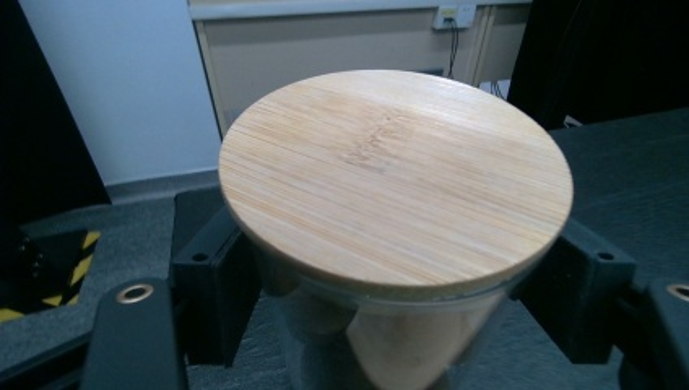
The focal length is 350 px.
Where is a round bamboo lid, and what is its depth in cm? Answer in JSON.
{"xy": [395, 179], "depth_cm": 6.9}
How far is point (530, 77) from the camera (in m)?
1.461
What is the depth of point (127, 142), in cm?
143.8
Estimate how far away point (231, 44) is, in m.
1.362
